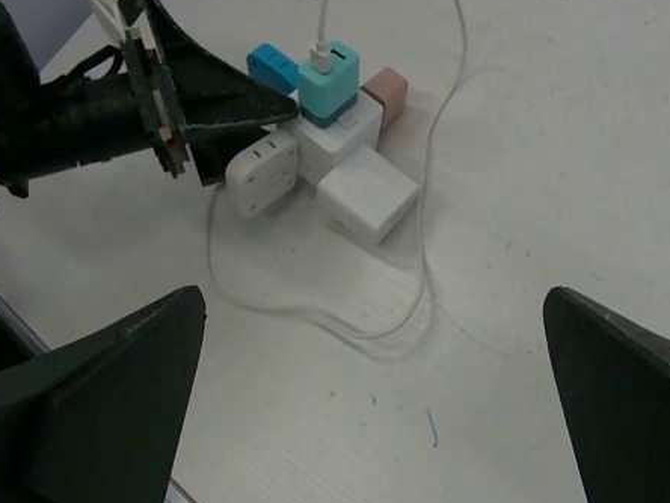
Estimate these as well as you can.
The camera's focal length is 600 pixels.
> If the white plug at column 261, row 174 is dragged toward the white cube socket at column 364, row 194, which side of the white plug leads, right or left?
right
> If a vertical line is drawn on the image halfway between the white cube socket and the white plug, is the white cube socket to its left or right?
right
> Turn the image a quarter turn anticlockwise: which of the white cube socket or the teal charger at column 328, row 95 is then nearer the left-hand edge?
the teal charger
